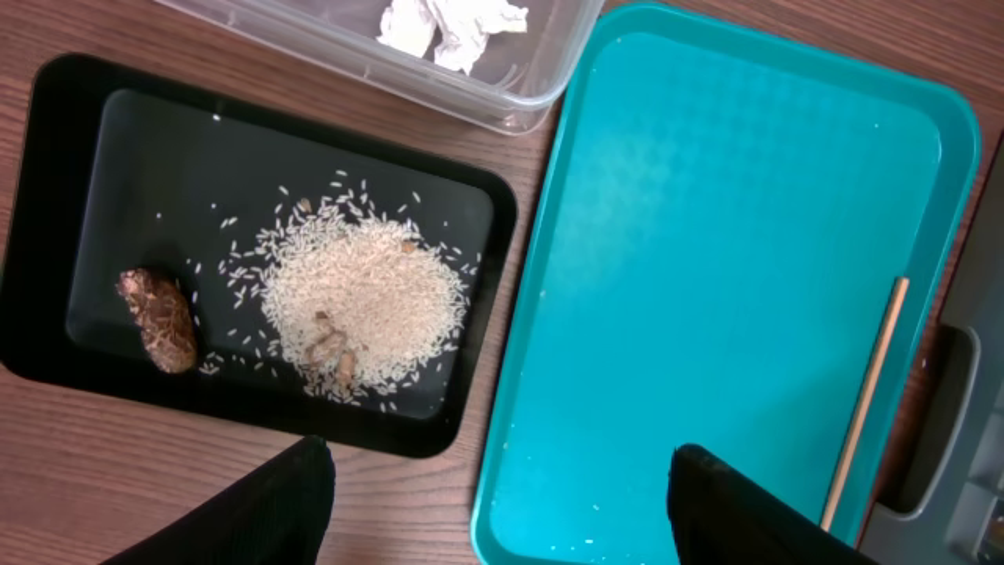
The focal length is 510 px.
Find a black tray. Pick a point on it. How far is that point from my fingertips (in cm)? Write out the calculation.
Where the fingertips would meet: at (499, 464), depth ≈ 9.5 cm
Black tray: at (148, 148), depth ≈ 31.2 cm
Forward = object depth - fingertip depth = 31.2 - 9.5 = 21.7 cm
Right of the fingertips ≈ -21.9 cm
Down from the fingertips ≈ -11.8 cm
Straight-line distance = √(forward² + right² + down²) = √(21.7² + (-21.9)² + (-11.8)²) = 33.0 cm
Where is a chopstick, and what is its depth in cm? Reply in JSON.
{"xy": [901, 287], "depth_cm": 38.5}
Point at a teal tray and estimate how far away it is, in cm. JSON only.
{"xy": [761, 171], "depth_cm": 36.2}
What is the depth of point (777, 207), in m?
0.37
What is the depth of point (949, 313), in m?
0.39
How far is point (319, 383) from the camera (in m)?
0.34
